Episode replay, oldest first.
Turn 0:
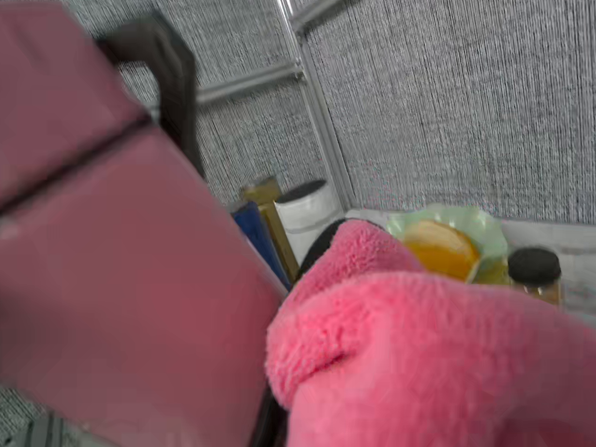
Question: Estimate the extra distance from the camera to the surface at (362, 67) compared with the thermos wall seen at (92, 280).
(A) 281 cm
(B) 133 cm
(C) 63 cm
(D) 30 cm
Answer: C

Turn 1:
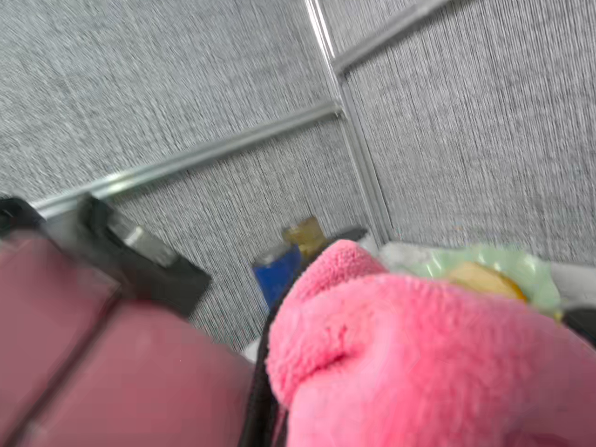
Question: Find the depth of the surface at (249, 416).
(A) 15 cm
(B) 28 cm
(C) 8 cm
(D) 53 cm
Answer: C

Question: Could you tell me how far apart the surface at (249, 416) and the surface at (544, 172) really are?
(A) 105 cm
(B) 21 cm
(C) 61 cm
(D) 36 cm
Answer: C

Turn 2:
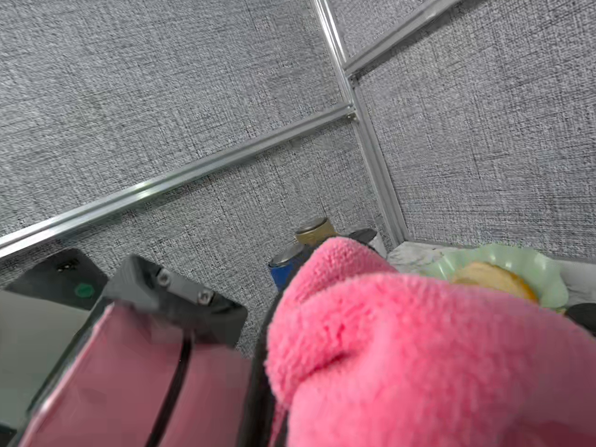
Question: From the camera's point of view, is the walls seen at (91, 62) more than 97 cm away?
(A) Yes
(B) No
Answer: B

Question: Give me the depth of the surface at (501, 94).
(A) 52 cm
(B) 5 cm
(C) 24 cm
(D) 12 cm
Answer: A

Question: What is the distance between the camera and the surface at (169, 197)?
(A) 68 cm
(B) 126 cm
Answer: A

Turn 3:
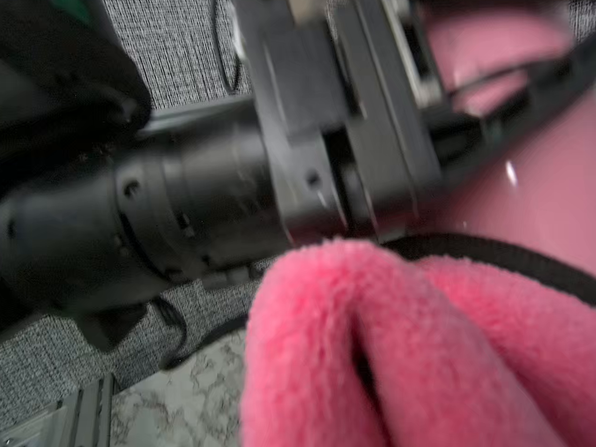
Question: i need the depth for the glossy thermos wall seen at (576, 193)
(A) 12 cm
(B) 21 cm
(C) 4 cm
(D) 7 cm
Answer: D

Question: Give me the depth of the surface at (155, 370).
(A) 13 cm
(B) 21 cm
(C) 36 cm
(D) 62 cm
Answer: D

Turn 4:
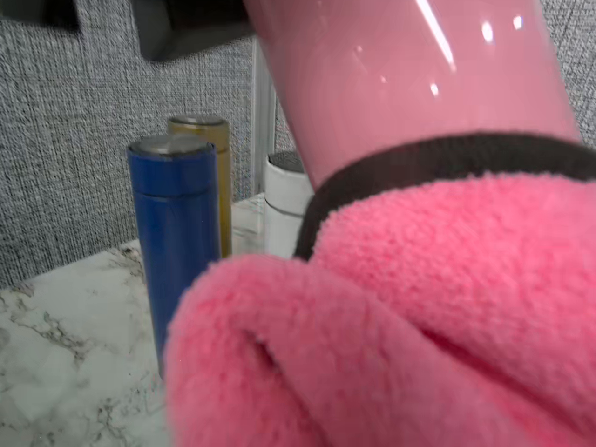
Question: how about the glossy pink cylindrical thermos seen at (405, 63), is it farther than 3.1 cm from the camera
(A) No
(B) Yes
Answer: B

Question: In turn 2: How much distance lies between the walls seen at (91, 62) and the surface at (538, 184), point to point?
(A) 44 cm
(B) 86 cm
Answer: B

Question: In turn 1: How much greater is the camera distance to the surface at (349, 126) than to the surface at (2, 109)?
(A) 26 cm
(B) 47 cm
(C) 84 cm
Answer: A

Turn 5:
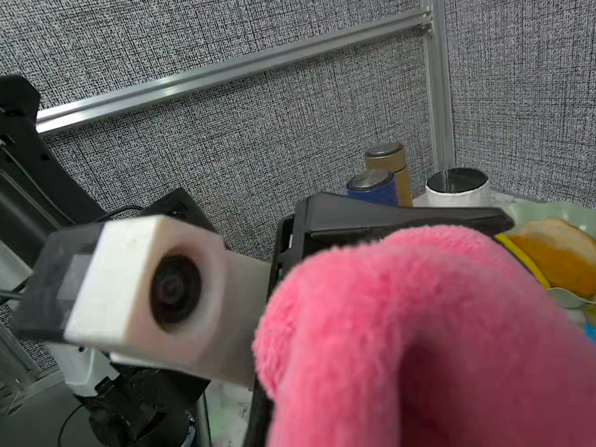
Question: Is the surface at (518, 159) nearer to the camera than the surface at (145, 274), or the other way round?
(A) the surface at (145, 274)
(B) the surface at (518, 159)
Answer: A

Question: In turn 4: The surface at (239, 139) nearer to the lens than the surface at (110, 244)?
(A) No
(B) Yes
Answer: A

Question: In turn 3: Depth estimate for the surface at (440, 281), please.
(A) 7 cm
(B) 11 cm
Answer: A

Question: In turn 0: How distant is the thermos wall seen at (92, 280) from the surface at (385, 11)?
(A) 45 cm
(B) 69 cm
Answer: B

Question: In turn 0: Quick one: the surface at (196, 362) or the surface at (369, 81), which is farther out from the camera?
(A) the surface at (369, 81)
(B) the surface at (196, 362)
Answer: A

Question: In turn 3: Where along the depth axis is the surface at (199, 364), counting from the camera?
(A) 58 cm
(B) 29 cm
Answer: A

